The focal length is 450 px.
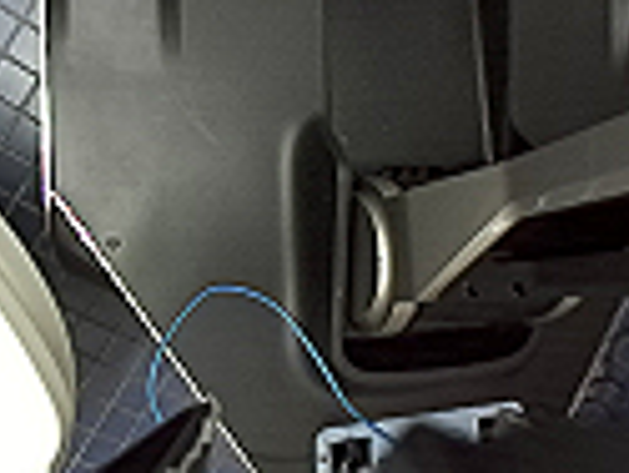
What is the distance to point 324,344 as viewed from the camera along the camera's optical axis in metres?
0.381

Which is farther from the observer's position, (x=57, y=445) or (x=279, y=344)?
(x=279, y=344)

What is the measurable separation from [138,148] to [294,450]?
0.997ft

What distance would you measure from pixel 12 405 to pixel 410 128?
0.408 meters

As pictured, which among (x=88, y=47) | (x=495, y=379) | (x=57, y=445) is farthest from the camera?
(x=495, y=379)

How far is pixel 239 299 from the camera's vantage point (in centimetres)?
38.5

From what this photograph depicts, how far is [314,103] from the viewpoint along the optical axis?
0.404m

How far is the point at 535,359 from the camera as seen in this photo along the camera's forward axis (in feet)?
1.592

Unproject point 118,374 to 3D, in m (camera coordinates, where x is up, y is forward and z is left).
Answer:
(-0.213, 0.660, 0.302)

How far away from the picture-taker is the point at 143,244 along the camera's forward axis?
0.355 meters

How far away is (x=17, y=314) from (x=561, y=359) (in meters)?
0.505

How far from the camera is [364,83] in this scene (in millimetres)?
448

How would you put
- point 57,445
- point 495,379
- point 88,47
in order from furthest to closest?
point 495,379, point 88,47, point 57,445

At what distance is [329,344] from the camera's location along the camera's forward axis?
377 mm

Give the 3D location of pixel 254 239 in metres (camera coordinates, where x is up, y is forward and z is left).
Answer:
(-0.002, 0.387, 0.053)

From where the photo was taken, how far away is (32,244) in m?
0.591

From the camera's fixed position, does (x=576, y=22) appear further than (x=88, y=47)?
Yes

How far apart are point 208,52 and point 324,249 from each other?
0.187 m

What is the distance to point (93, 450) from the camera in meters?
0.663

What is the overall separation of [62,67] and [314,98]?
8.07 inches

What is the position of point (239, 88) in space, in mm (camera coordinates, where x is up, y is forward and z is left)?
(125, 379, 64)

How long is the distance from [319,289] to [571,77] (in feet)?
1.102

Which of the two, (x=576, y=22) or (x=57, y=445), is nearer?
(x=57, y=445)
